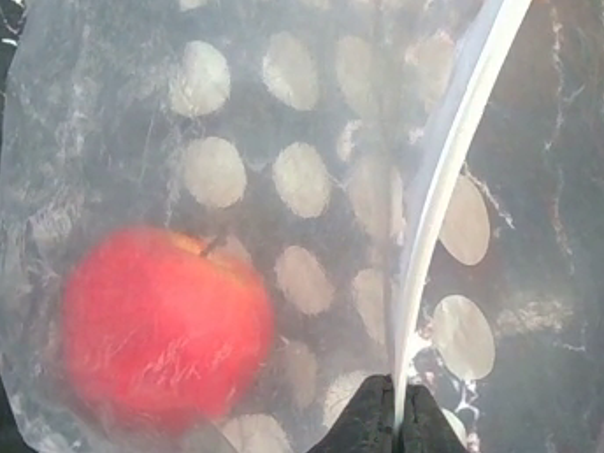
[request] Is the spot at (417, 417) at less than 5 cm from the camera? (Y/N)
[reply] N.
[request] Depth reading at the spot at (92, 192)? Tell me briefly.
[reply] 33.1 cm from the camera.
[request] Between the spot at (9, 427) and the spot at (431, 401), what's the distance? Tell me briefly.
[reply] Close to 26.8 cm.
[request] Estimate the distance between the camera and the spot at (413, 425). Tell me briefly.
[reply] About 11.3 cm from the camera.
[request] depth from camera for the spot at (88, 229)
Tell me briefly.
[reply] 32.9 cm.
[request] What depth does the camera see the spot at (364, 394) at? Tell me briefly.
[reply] Around 13.1 cm.
